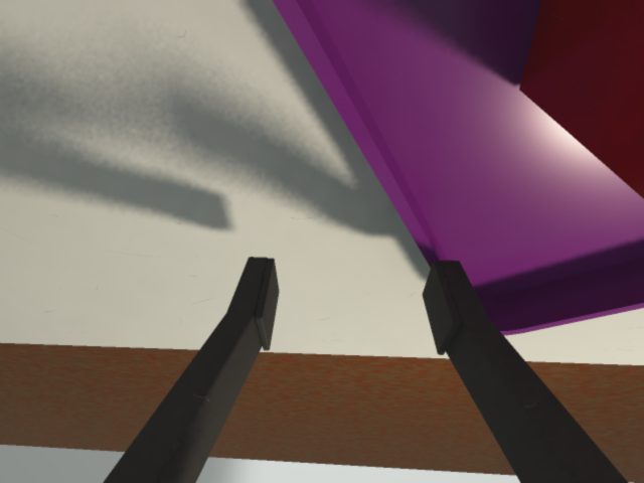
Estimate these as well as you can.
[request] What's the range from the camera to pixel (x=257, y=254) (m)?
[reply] approx. 0.158 m
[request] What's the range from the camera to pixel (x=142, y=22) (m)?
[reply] approx. 0.091 m
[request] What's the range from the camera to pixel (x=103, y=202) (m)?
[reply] approx. 0.140 m
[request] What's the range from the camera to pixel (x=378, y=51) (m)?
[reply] approx. 0.090 m
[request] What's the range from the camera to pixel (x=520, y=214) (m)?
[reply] approx. 0.128 m
